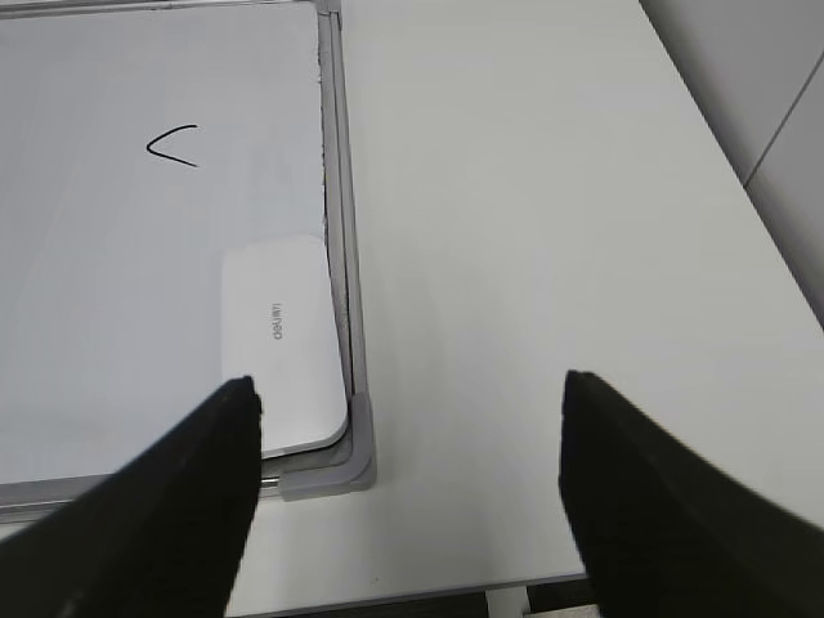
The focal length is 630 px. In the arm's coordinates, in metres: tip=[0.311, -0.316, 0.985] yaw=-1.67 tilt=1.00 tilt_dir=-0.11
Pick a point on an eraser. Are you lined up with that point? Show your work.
Eraser: at (285, 345)
Going straight down, the gripper lands at: (395, 581)
Offset right in the picture ≈ -0.060 m
Offset up in the picture ≈ 0.114 m
Picture right, in the arm's axes = (cos(yaw), sin(yaw)) = (cos(-1.67), sin(-1.67)) = (-0.099, -0.995)
Picture up, in the arm's axes = (-sin(yaw), cos(yaw)) = (0.995, -0.099)
Move = offset right × picture right + offset up × picture up = -0.060 × (-0.099, -0.995) + 0.114 × (0.995, -0.099) = (0.119, 0.048) m
Target = tip + move = (0.311, -0.316) + (0.119, 0.048) = (0.430, -0.268) m
Length of the move = √(0.119² + 0.048²) = 0.128 m
Lined up (within 0.02 m)? 0.128 ≥ 0.02, so no
